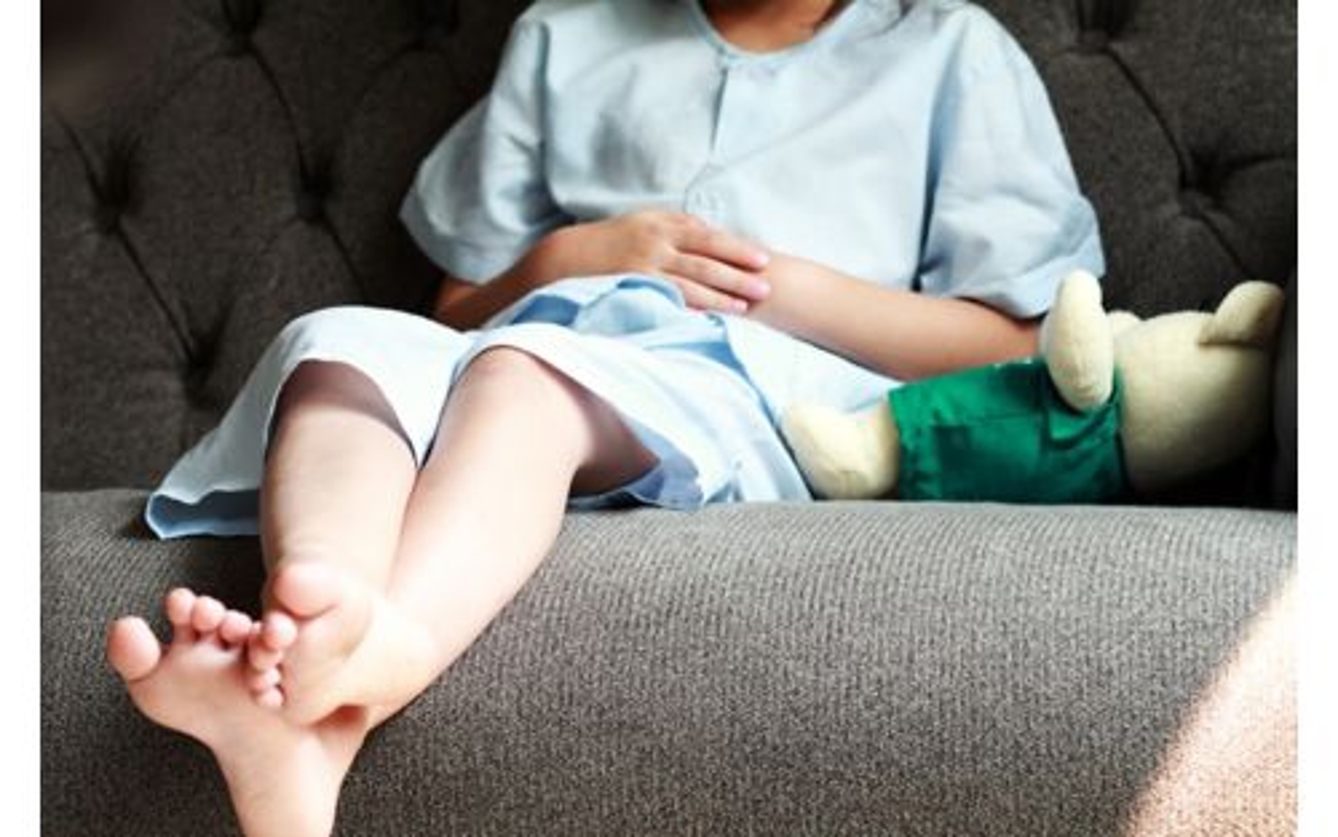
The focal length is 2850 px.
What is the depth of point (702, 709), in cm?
142.2
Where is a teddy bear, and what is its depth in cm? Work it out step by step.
Position in the image: (1061, 410)
Edge pixels: (804, 469), (1269, 362)
Size in the image = √((1269 − 804)² + (469 − 362)²) = 477 px
Actual size ≈ 29.0 cm
Depth = focal length × actual size / size in the image = 2850 × 29.0 / 477 = 173.3 cm
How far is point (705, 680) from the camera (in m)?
1.430
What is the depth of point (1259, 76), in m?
1.977
